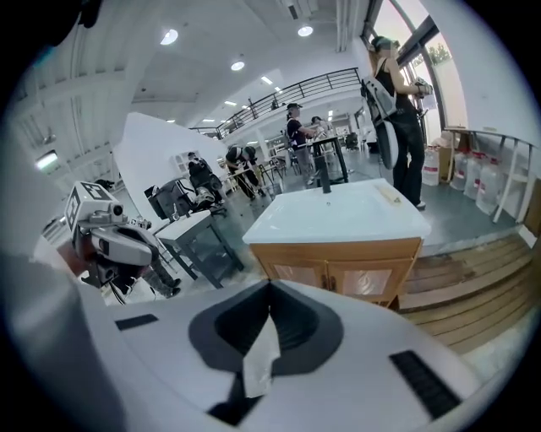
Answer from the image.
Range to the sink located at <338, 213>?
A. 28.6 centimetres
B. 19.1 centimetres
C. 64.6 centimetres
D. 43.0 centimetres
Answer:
D. 43.0 centimetres
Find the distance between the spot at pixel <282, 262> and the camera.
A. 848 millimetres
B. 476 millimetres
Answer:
B. 476 millimetres
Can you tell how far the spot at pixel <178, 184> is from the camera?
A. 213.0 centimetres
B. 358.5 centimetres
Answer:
A. 213.0 centimetres
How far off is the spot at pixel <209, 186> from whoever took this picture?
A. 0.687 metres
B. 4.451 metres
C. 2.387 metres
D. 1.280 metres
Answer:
C. 2.387 metres
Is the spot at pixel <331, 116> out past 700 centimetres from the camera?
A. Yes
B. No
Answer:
B. No
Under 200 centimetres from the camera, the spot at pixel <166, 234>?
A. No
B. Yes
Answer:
B. Yes
